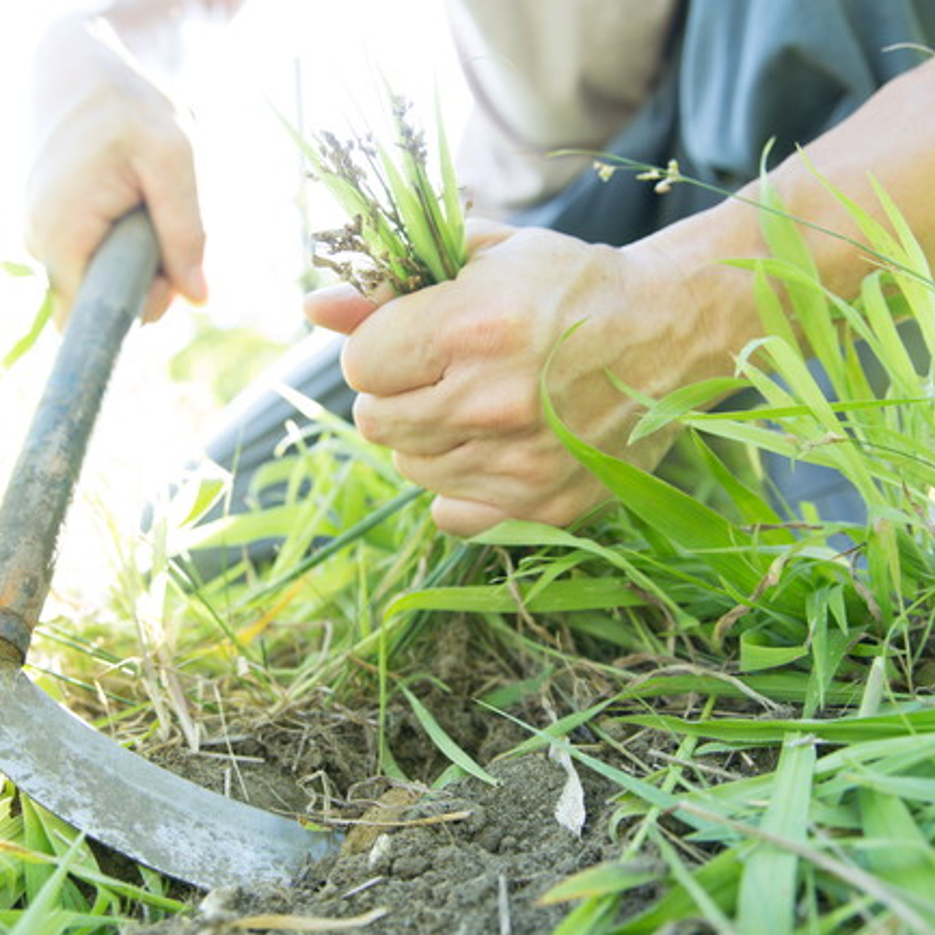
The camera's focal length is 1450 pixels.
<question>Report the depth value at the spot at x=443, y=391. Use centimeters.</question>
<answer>45.0 centimeters</answer>
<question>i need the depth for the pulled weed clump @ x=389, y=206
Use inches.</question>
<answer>17.1 inches</answer>
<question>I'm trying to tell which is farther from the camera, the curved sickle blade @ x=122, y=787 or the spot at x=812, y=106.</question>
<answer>The spot at x=812, y=106</answer>
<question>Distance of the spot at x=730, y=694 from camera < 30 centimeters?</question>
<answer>No</answer>
